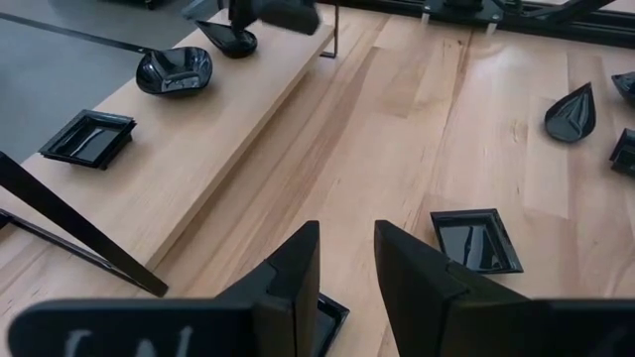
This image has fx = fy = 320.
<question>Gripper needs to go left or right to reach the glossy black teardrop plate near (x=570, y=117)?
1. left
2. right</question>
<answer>2</answer>
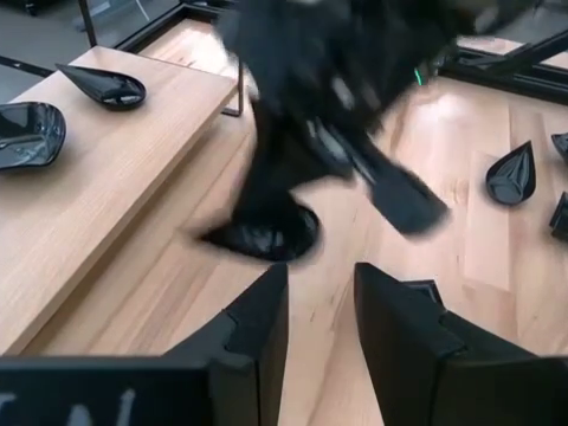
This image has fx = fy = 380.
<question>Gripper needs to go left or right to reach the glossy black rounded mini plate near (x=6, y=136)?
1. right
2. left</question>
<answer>2</answer>
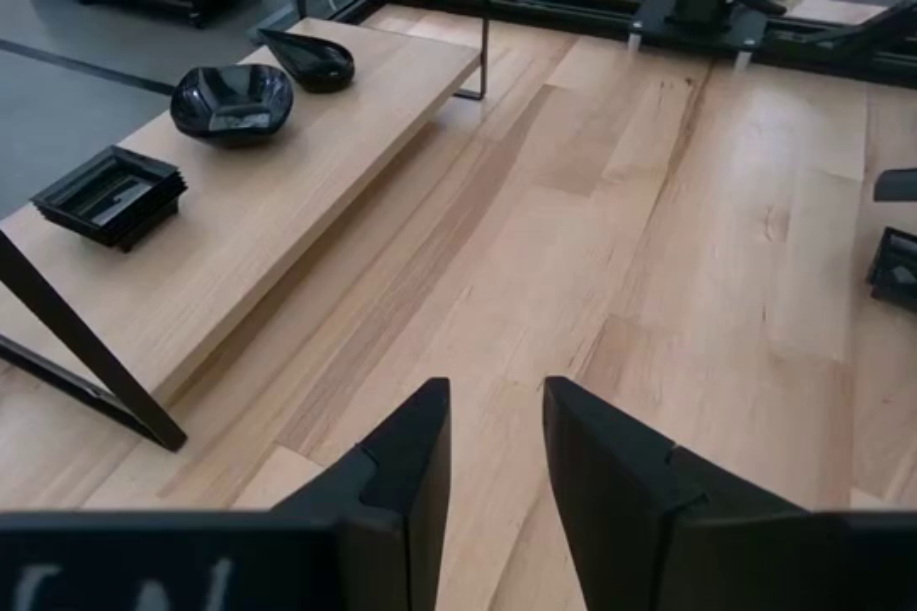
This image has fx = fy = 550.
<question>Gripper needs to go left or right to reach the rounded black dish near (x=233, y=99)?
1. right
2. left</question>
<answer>2</answer>
